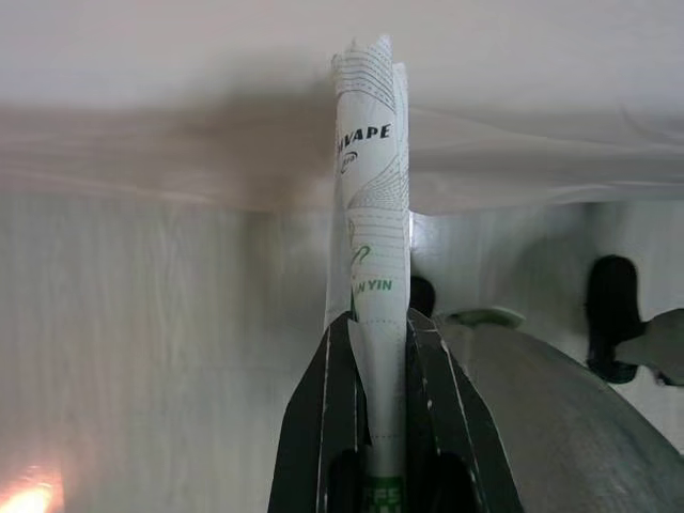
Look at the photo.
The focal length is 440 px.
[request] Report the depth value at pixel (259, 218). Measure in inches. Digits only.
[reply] 25
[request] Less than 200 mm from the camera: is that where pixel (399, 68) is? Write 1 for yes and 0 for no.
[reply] 1
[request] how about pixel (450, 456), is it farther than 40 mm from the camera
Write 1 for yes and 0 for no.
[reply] 1
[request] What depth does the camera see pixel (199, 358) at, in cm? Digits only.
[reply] 67
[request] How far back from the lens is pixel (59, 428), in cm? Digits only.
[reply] 69
